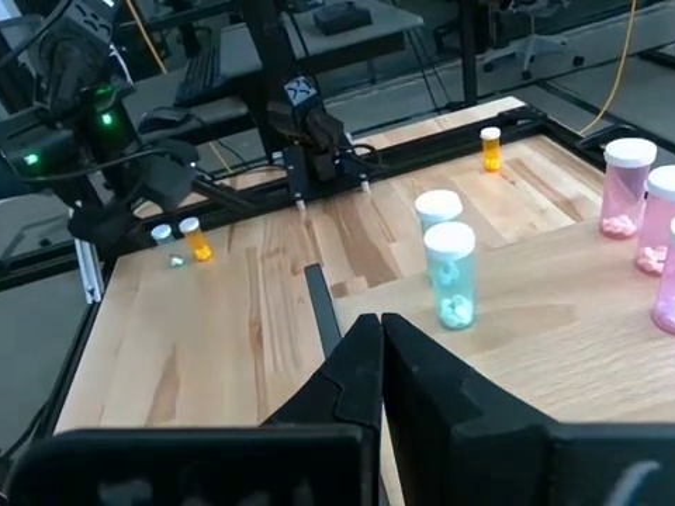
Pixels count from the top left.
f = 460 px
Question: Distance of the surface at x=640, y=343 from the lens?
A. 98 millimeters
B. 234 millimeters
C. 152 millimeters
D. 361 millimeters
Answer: B.

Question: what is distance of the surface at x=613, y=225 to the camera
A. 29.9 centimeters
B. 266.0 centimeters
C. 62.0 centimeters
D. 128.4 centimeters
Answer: A.

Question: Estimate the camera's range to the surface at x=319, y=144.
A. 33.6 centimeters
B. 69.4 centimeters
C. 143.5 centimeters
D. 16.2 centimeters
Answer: B.

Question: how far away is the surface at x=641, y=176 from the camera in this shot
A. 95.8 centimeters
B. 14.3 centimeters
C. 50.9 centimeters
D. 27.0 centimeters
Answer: D.

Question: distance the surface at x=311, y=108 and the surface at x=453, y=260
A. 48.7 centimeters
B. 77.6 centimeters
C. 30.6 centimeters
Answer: A.

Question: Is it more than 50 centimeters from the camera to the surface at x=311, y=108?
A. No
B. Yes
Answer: B.

